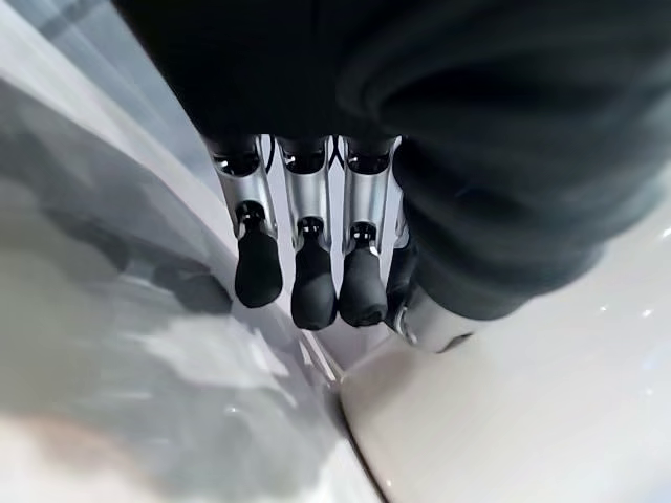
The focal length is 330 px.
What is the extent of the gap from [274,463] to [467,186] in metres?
0.076

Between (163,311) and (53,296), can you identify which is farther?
(163,311)

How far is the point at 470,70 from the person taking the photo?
0.159ft

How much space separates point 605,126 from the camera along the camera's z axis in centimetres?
4.6

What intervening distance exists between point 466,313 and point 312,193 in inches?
2.86

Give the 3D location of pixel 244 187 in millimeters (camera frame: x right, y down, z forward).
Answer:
(-35, -31, 119)

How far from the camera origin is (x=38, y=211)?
0.063 m

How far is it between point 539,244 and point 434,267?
0.086ft

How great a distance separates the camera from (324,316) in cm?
12.6

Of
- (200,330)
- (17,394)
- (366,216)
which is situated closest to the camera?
(17,394)

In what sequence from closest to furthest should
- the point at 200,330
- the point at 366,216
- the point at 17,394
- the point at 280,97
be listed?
the point at 17,394, the point at 280,97, the point at 200,330, the point at 366,216

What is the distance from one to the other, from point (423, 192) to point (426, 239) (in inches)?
0.51

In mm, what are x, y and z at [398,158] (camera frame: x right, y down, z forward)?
(13, -26, 75)

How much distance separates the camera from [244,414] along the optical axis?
8.2 centimetres

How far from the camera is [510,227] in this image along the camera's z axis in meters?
0.062

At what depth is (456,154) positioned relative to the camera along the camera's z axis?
0.190 feet

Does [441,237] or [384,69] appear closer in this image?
[384,69]

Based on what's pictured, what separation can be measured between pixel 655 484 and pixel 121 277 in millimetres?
223

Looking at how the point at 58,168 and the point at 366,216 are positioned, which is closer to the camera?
the point at 58,168

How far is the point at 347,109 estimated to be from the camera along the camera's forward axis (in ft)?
0.223

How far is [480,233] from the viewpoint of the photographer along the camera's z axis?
0.213ft

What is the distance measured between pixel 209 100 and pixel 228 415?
6.9cm

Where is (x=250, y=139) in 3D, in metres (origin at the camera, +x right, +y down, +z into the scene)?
(-0.030, -0.043, 0.108)
